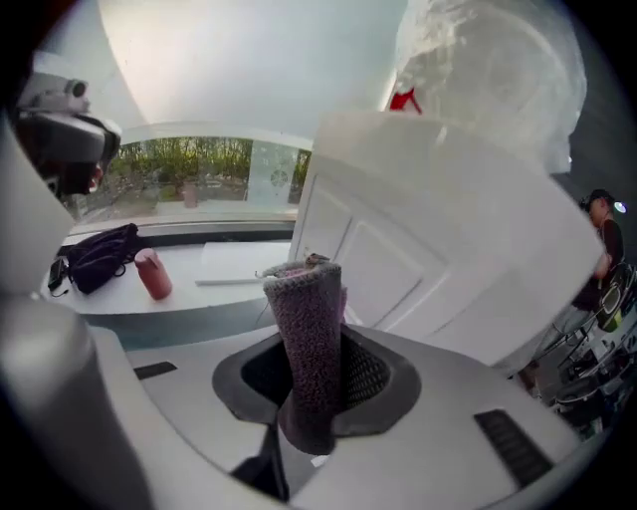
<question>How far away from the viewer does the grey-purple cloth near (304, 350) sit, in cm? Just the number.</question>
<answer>6.7</answer>
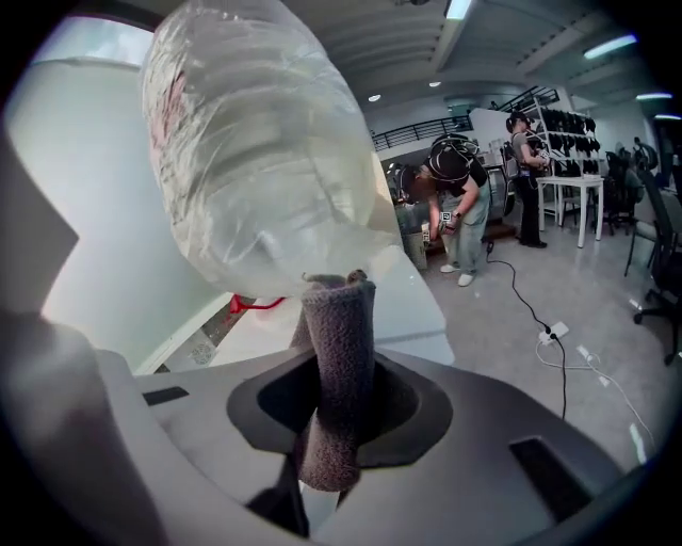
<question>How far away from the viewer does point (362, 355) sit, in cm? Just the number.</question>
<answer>7.4</answer>
